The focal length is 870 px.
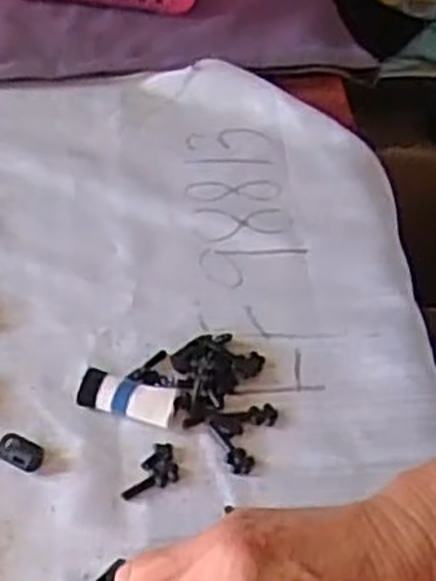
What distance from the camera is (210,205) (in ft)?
1.711

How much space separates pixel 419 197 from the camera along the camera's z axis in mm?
833

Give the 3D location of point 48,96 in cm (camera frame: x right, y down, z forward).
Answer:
(-11.7, -13.3, 60.0)

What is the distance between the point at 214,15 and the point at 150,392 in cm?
34.7

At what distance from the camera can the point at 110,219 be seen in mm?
515

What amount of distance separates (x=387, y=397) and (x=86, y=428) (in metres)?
0.145

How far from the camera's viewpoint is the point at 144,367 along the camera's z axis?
43.5cm

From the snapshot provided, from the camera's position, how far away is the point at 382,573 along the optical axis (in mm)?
281

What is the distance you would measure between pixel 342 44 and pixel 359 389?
0.287m

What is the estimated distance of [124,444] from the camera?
403 mm

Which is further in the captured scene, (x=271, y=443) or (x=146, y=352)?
(x=146, y=352)

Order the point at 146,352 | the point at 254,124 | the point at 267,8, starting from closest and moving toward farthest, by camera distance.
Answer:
the point at 146,352 → the point at 254,124 → the point at 267,8

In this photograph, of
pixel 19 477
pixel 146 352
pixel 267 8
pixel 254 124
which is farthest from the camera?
pixel 267 8

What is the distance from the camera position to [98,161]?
553 mm

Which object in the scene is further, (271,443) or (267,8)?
(267,8)

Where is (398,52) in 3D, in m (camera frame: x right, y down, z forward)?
(0.167, -0.221, 0.835)

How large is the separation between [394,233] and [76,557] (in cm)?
25.5

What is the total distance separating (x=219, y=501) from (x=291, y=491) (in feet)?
0.107

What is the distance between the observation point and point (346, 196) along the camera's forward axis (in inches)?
20.36

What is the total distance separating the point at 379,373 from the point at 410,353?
0.020 metres

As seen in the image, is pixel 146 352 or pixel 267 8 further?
pixel 267 8

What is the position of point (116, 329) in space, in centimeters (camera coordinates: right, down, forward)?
(-5.4, 2.1, 45.6)

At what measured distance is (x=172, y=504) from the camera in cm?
38.2
